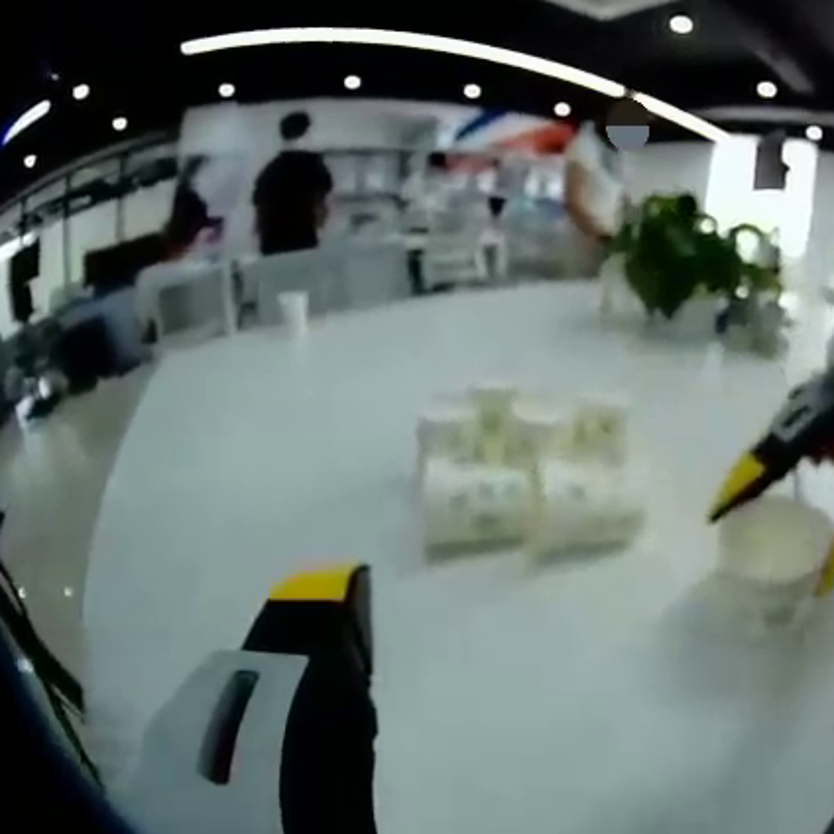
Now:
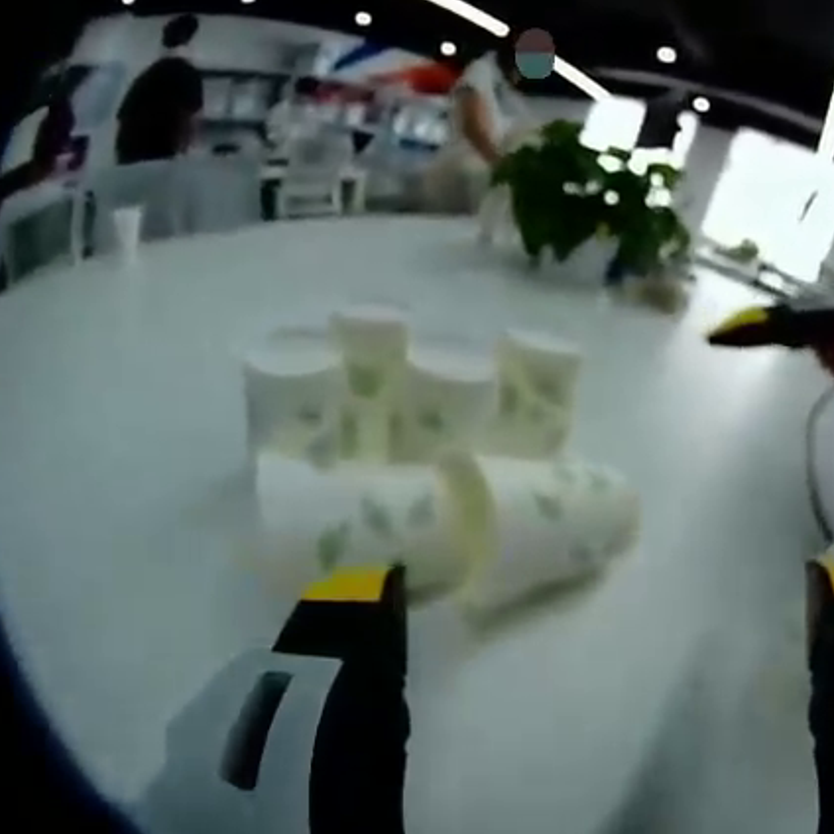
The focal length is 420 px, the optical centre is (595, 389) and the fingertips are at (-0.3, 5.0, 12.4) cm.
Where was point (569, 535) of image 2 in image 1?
[592, 513]
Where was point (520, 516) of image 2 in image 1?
[560, 496]
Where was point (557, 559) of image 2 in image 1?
[584, 526]
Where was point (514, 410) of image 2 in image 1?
[586, 441]
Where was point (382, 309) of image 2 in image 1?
[511, 378]
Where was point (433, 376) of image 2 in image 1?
[526, 421]
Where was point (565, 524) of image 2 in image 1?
[587, 505]
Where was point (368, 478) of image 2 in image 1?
[484, 474]
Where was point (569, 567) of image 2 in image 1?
[594, 534]
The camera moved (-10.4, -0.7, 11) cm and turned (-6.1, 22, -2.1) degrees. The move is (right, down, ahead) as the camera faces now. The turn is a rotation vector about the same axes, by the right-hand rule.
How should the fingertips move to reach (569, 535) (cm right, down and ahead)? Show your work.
Match in image 1: (592, 513)
Lens distortion: small
Corrected for the turn = (592, 513) rotated by (6.1, -22, 2.1) degrees = (420, 470)
Parallax in x = 420 − 569 = -149 px
Pixels from centre = 420 − 595 = -175 px
Depth = (focal length × move right − pixels from centre × move ahead) / parallax = (420 × (-10.4) − (-175) × 11) / (-149) = (-4368 − (-1925)) / (-149) = -2443 / (-149) = 16.4 cm
Right of the camera ≈ -1.0 cm
Down from the camera ≈ 6.0 cm
From the fingertips = (right, down, depth) − fingertips = (-1.0, 6.0, 16.4) − (-0.3, 5.0, 12.4) = (-0.7, 1.0, 4.0) cm
Would closing now pinch that exact spot? no
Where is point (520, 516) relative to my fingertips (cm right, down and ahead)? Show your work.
Match in image 1: (560, 496)
Lens distortion: small
Corrected for the turn = (560, 496) rotated by (6.1, -22, 2.1) degrees = (382, 454)
Parallax in x = 382 − 520 = -138 px
Pixels from centre = 382 − 595 = -213 px
Depth = (focal length × move right − pixels from centre × move ahead) / parallax = (420 × (-10.4) − (-213) × 11) / (-138) = (-4368 − (-2343)) / (-138) = -2025 / (-138) = 14.7 cm
Right of the camera ≈ -2.7 cm
Down from the camera ≈ 4.6 cm
From the fingertips = (right, down, depth) − fingertips = (-2.7, 4.6, 14.7) − (-0.3, 5.0, 12.4) = (-2.4, -0.4, 2.3) cm
Would closing now pinch that exact spot? no
